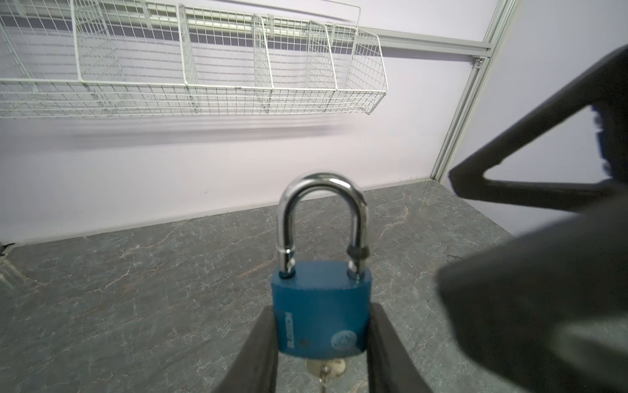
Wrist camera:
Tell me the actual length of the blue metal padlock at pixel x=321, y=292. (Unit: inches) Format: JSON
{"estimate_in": 2.7}

